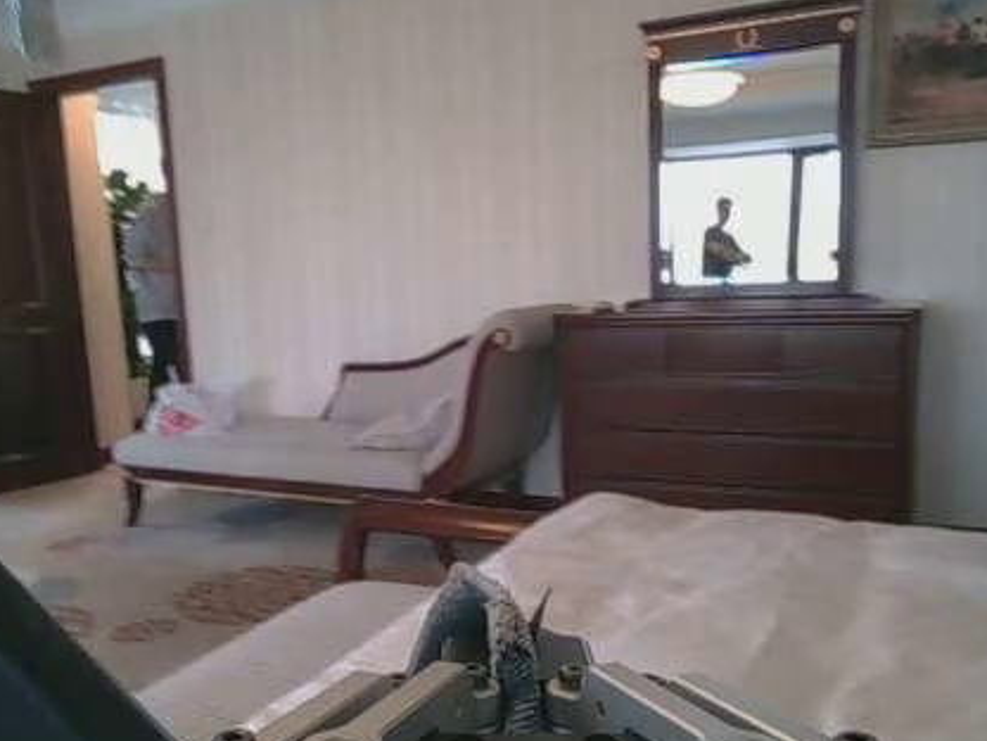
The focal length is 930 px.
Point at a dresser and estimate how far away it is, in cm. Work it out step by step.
Position in the image: (774, 407)
Opposite edges: (562, 395), (915, 411)
Apparent span = sqrt((915 - 562)**2 + (411 - 395)**2) = 353 px
Real span ~ 111.7 cm
Depth = focal length * real span / apparent span = 930 * 111.7 / 353 = 294.3 cm
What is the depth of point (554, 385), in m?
3.432
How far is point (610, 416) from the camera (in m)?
3.186
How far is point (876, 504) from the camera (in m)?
2.845
